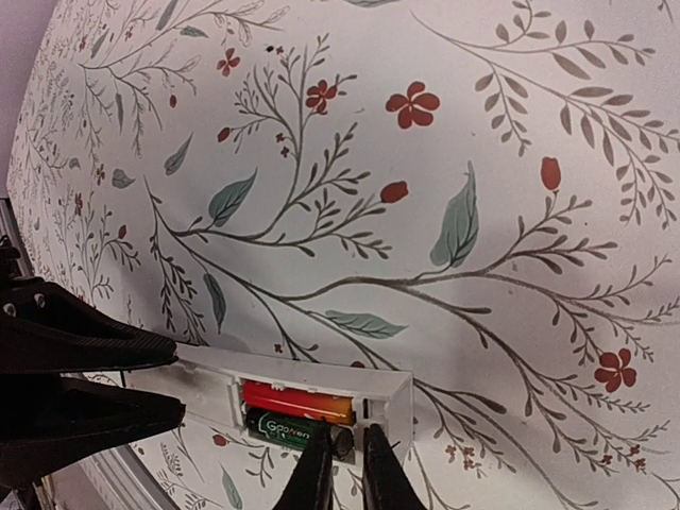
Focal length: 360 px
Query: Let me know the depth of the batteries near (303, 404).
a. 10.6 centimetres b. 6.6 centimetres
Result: a. 10.6 centimetres
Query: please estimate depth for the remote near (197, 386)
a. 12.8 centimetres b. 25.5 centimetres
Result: a. 12.8 centimetres
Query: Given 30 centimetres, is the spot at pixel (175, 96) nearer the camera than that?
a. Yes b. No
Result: a. Yes
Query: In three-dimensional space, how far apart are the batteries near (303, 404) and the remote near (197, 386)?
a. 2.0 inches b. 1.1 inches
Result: a. 2.0 inches
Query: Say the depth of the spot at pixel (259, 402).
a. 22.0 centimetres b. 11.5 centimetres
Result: b. 11.5 centimetres
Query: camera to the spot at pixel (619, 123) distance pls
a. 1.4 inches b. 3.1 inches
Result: b. 3.1 inches
